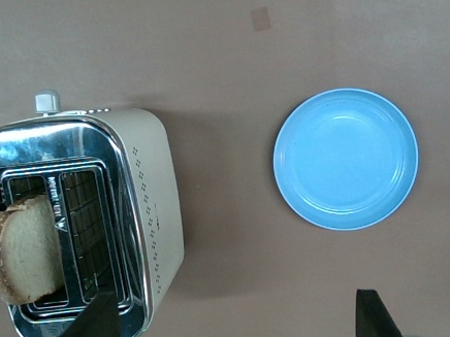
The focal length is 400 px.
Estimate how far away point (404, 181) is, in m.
0.56
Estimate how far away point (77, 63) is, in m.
0.56
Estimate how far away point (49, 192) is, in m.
0.39
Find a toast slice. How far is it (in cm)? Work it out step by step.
Pixel: (20, 238)
Endpoints: (12, 204), (31, 301)
Span in the image = sqrt((31 - 12)^2 + (301 - 204)^2) = 99 px
Actual span: about 9.6 cm
Depth = focal length * actual span / span in the image = 400 * 9.6 / 99 = 38.8 cm
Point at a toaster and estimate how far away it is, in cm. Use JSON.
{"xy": [100, 163], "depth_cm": 39.0}
